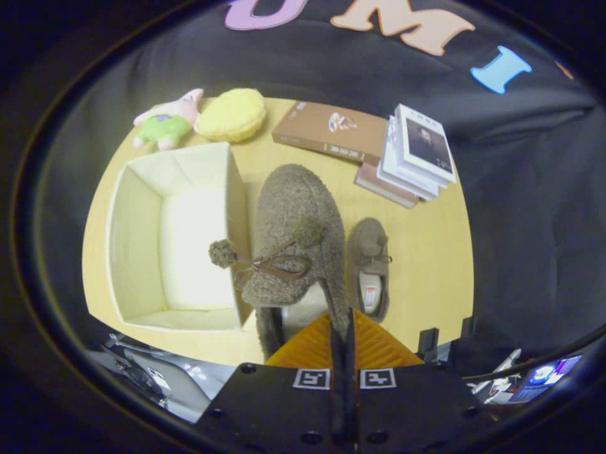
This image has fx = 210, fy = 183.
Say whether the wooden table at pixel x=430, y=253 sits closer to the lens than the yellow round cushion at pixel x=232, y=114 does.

no

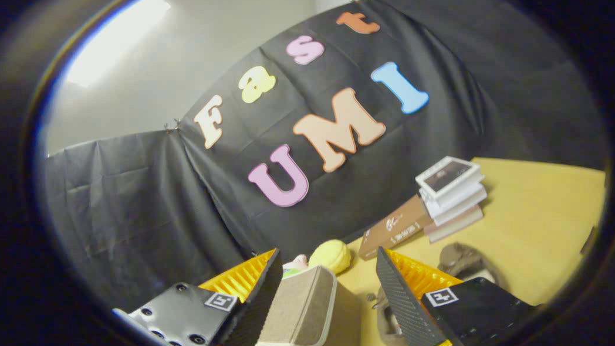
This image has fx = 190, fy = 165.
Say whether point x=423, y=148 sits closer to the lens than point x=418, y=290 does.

no

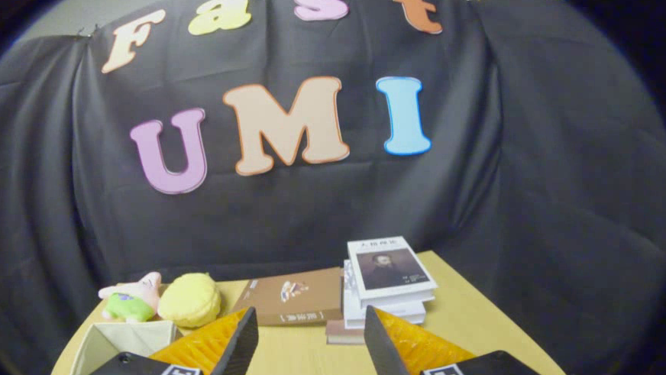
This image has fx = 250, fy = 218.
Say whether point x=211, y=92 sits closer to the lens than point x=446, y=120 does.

yes

